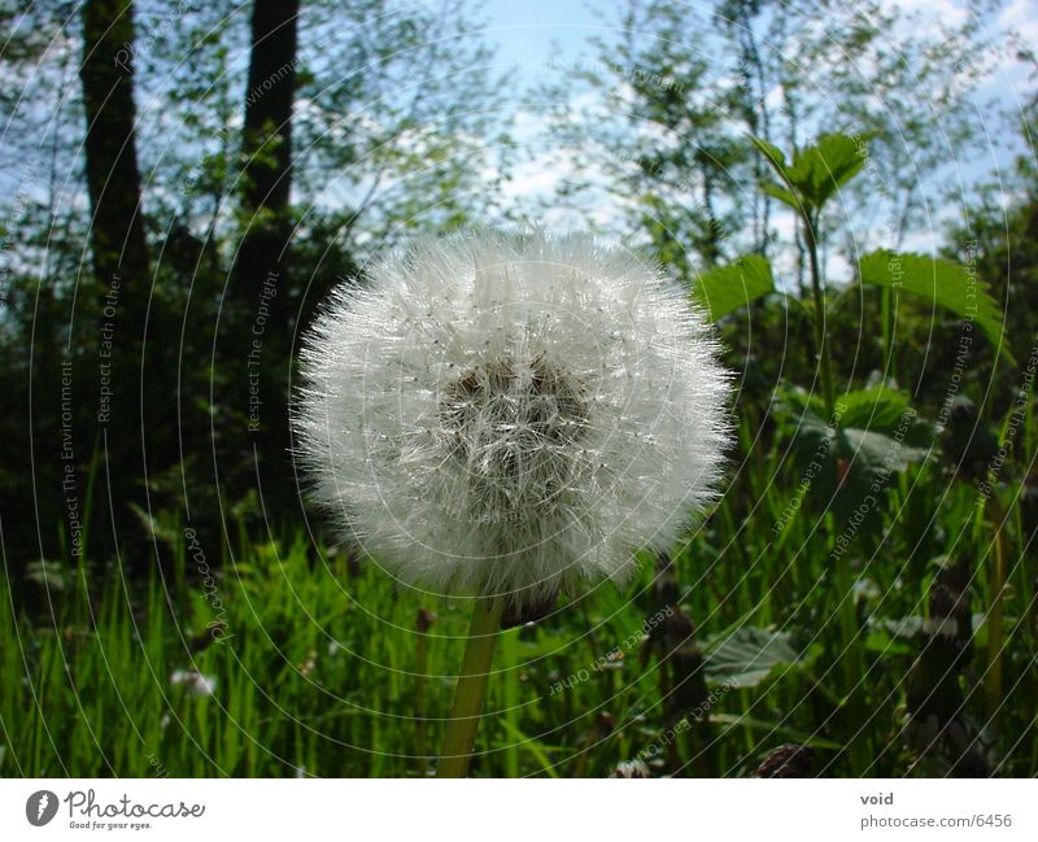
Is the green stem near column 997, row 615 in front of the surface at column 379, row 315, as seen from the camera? nope
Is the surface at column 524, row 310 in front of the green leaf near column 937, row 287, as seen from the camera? yep
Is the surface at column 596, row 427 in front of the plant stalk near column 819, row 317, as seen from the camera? yep
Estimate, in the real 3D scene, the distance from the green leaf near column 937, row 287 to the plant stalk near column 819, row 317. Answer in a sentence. Between the green leaf near column 937, row 287 and the plant stalk near column 819, row 317, the distance is 3.8 cm.
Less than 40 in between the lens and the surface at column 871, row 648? yep
